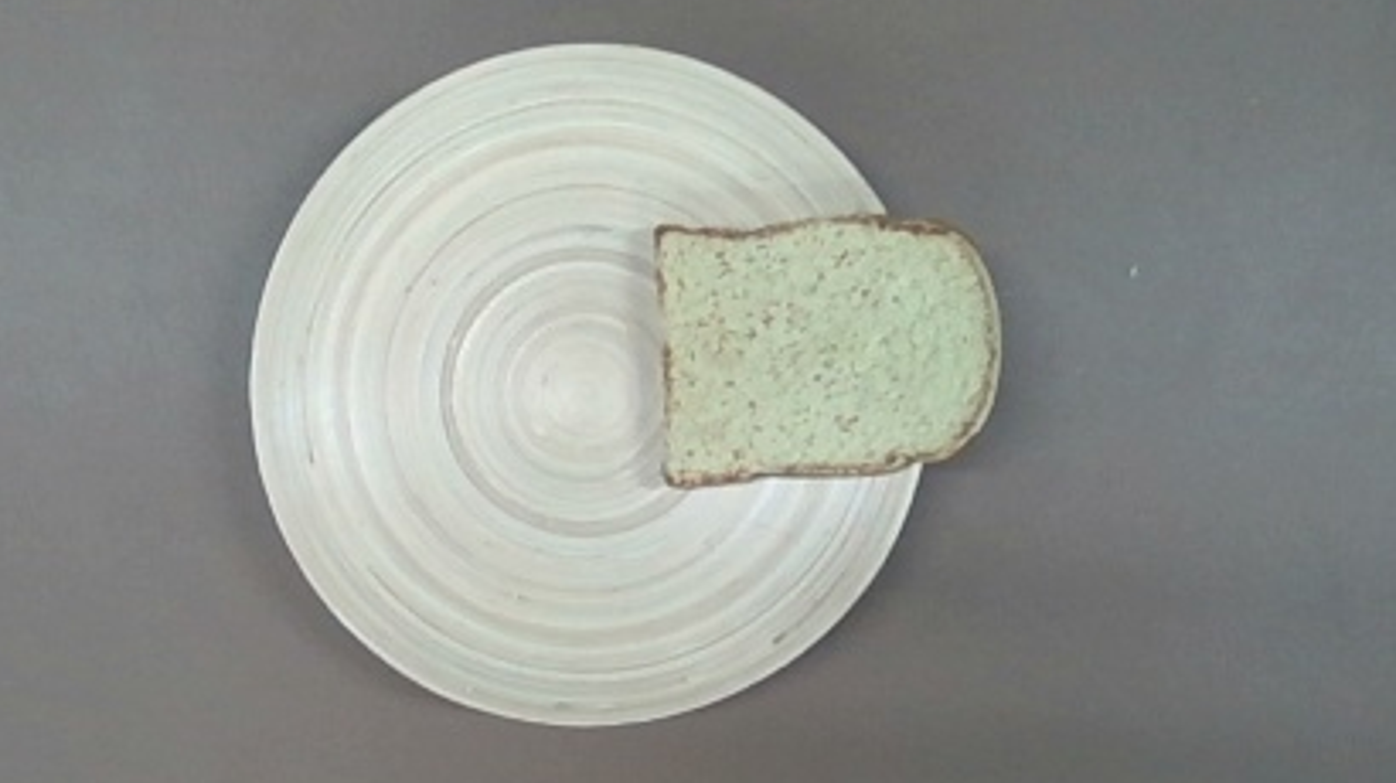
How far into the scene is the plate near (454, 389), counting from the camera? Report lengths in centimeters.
62 centimeters

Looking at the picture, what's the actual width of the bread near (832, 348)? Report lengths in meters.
0.14 meters

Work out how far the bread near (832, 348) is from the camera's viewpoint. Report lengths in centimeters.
57 centimeters

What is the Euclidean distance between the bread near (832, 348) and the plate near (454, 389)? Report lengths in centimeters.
17 centimeters

